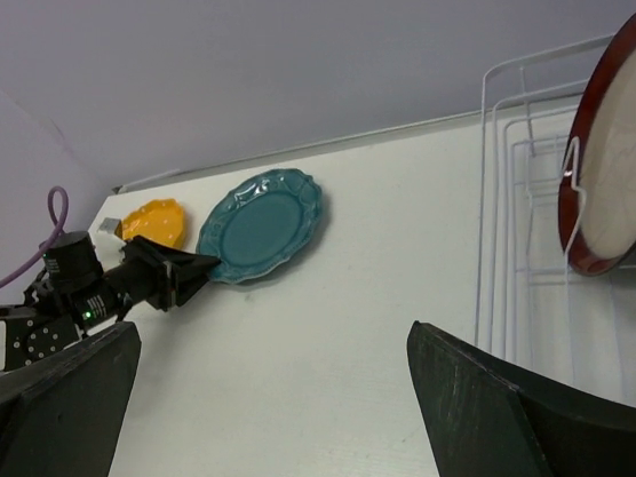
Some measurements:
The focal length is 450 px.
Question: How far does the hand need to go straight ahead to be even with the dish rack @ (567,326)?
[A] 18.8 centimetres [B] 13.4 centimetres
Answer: B

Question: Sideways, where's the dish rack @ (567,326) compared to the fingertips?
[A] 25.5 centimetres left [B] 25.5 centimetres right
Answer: B

